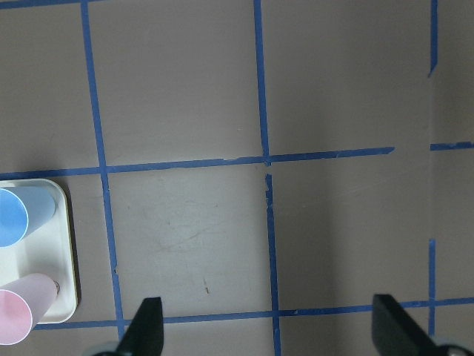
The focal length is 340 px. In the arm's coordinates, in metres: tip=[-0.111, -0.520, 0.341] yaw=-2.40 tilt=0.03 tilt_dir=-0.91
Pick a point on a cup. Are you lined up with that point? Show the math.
Cup: pixel (27, 298)
Going straight down, the gripper lands at: (248, 199)
Error right in the image ≈ -0.294 m
Error up in the image ≈ -0.114 m
Image right, in the arm's axes = (cos(yaw), sin(yaw)) = (cos(-2.40), sin(-2.40)) = (-0.737, -0.675)
Image up, in the arm's axes = (-sin(yaw), cos(yaw)) = (0.675, -0.737)
Move = error right × image right + error up × image up = -0.294 × (-0.737, -0.675) + (-0.114) × (0.675, -0.737) = (0.140, 0.282) m
Goal = tip + move = (-0.111, -0.520) + (0.140, 0.282) = (0.029, -0.238) m
Length of the move = √(0.140² + 0.282²) = 0.315 m
Lined up (within 0.02 m)? 0.315 ≥ 0.02, so no
